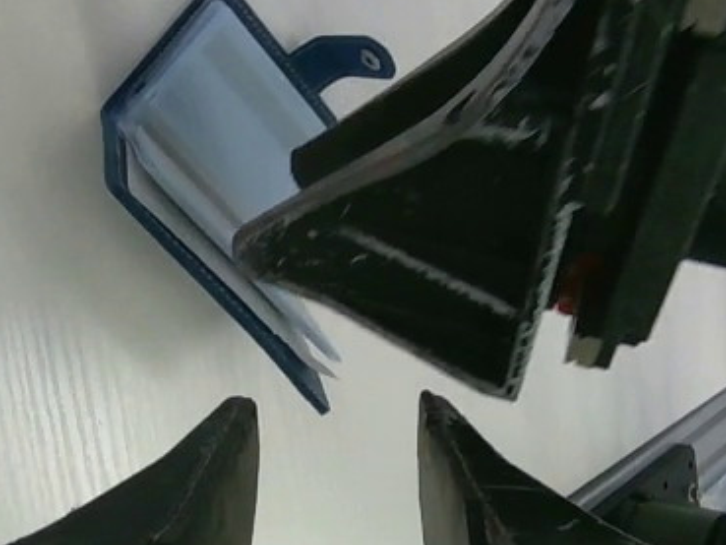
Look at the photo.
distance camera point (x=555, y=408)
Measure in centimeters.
It's 46.4 cm away.
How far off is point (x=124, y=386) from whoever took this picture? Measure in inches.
About 10.7 in.
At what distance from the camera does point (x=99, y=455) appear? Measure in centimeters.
It's roughly 26.4 cm from the lens.
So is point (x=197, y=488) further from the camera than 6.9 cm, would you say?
Yes.
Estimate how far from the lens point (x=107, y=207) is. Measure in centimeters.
Roughly 26.8 cm.
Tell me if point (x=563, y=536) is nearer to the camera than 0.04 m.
No.
